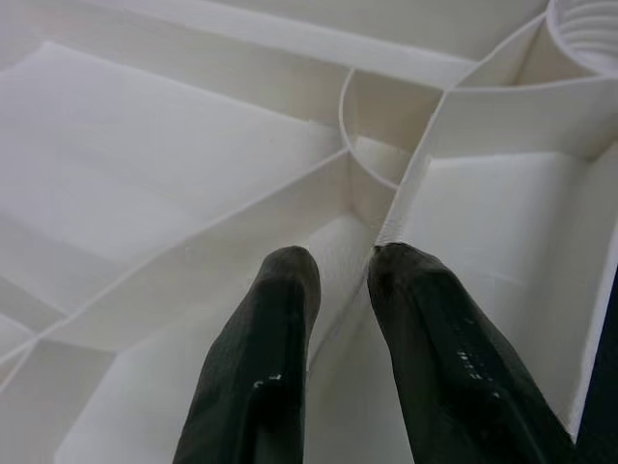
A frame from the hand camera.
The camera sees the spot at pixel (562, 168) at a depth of 5.4 in.
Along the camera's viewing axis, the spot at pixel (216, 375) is 2.4 in out.
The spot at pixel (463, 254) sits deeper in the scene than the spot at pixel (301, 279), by 1.7 in.
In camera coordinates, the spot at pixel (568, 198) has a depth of 5.2 in.
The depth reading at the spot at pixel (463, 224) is 4.9 in.
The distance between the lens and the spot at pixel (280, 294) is 2.8 in.
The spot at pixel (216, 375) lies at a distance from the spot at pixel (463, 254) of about 3.4 in.
